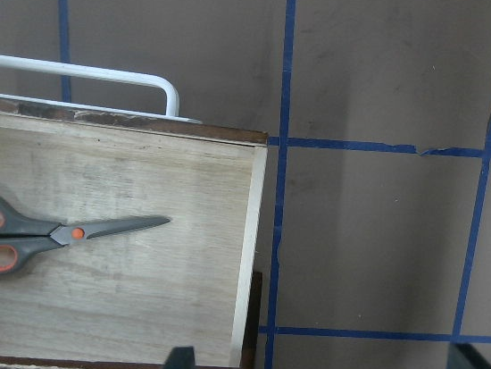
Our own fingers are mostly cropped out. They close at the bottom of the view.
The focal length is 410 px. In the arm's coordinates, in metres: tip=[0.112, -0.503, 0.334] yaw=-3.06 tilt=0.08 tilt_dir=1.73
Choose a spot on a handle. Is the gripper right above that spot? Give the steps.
Handle: at (19, 62)
Where the gripper would land: (296, 203)
Gap right in the image ≈ -0.217 m
Gap up in the image ≈ 0.140 m
Image right, in the arm's axes = (cos(yaw), sin(yaw)) = (cos(-3.06), sin(-3.06)) = (-0.997, -0.082)
Image up, in the arm's axes = (-sin(yaw), cos(yaw)) = (0.082, -0.997)
Move = gap right · image right + gap up · image up = -0.217 · (-0.997, -0.082) + 0.140 · (0.082, -0.997) = (0.228, -0.122) m
Goal = tip + move = (0.112, -0.503) + (0.228, -0.122) = (0.340, -0.625) m
Distance to move = √(0.228² + (-0.122)²) = 0.259 m
Lined up (within 0.02 m)? 0.259 ≥ 0.02, so no
